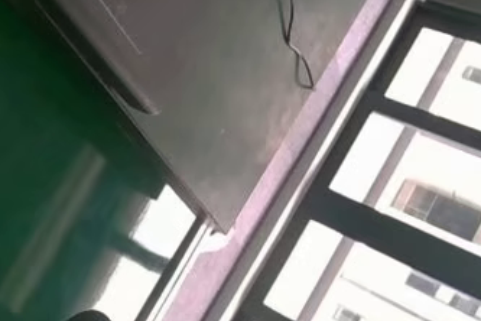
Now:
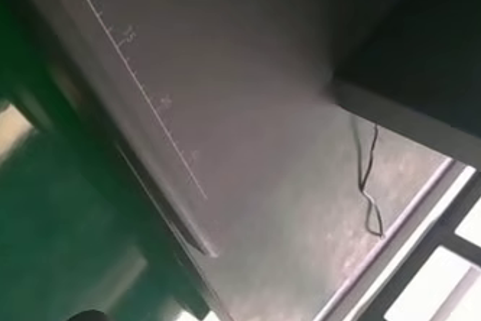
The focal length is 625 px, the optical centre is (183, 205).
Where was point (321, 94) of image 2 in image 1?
out of view
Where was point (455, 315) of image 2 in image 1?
[396, 175]
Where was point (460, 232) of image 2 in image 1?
[389, 94]
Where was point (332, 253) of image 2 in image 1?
[269, 109]
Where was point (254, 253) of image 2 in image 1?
[196, 114]
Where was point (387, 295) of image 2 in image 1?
[330, 165]
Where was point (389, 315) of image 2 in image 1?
[334, 185]
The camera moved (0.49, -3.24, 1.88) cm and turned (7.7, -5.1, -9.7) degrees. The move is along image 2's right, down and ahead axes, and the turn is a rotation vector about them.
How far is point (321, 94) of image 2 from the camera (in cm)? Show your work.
In image 1: out of view, so can't triangulate
Depth ≈ 35.4 cm
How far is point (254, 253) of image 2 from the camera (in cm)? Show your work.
In image 1: (196, 114)
Lens distortion: small
Without the rotation = (196, 114) rotated by (-7.7, 5.1, 9.7) degrees = (259, 206)
Parallax in y = 206 - 253 = -47 px
Pixels from centre = 206 - 205 = 1 px
Depth = (focal length * move down - pixels from centre * move ahead) / parallax = (625 * (-3.24) - 1 * 1.88) / (-47) = (-2025 - 1.88) / (-47) = -2026.88 / (-47) = 43.1 cm
